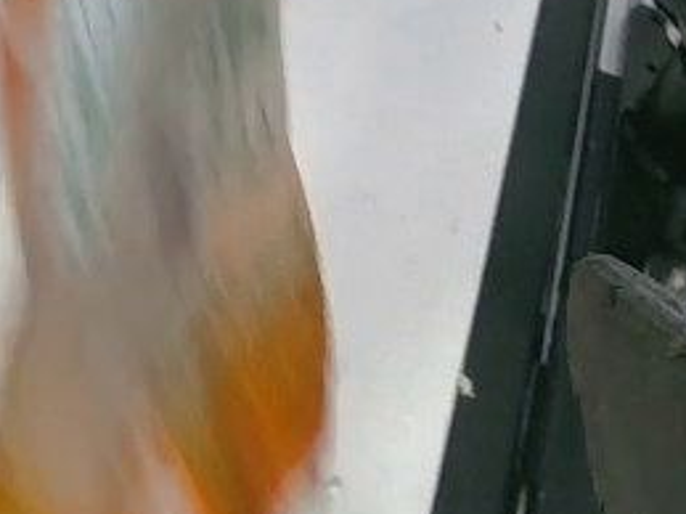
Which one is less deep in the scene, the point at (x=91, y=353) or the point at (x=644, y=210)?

point at (x=91, y=353)

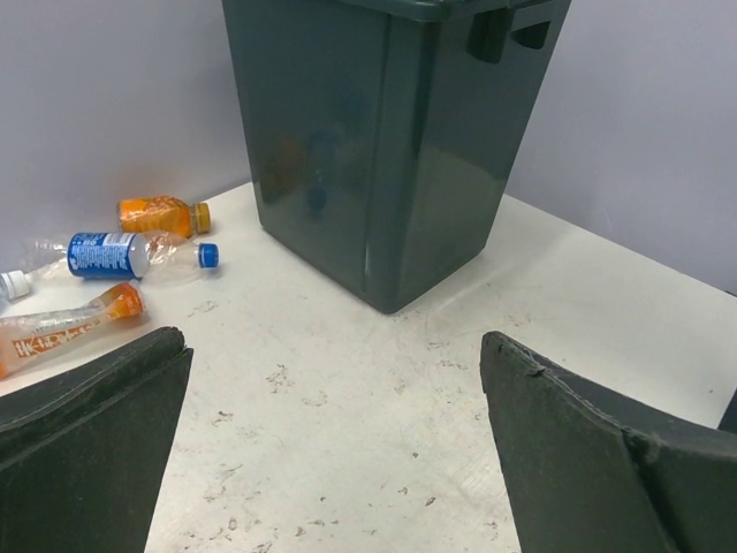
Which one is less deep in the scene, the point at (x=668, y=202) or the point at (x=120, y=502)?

point at (x=120, y=502)

